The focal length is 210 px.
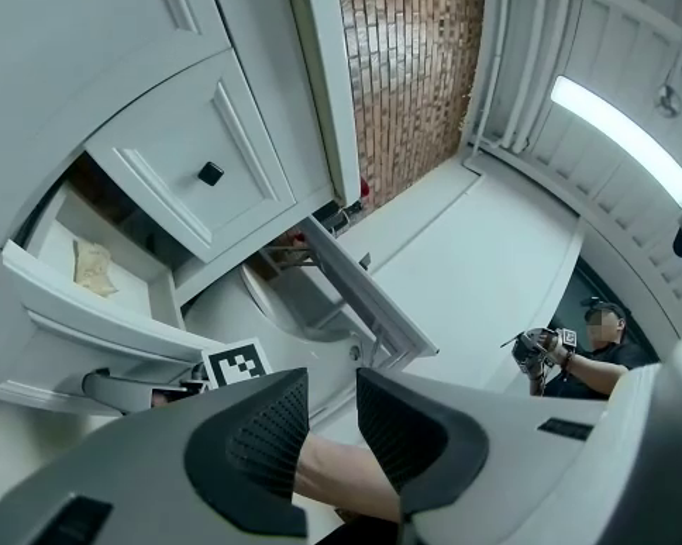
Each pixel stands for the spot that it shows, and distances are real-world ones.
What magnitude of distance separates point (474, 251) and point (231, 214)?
1.460 m

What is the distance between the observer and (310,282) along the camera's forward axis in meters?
1.289

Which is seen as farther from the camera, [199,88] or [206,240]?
[206,240]

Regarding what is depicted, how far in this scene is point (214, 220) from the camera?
32.3cm

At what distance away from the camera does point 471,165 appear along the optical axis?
5.461 ft

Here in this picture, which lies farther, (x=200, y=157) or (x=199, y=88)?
(x=200, y=157)

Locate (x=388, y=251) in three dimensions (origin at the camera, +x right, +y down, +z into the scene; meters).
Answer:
(0.315, -0.140, 1.389)

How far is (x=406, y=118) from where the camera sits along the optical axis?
3.530ft

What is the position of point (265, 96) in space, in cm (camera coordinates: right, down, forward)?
(-10.6, -24.9, 23.5)

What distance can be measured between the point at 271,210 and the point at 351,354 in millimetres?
519

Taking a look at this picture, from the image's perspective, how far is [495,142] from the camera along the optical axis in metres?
1.520

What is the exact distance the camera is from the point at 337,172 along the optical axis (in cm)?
39.6

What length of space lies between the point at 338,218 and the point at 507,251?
1.246 metres

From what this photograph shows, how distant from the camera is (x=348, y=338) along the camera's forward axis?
70.2 cm

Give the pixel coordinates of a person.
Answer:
[592,358]

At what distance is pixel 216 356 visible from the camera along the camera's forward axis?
0.608 feet

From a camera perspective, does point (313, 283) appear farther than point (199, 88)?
Yes

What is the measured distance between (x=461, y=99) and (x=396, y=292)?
161.0cm
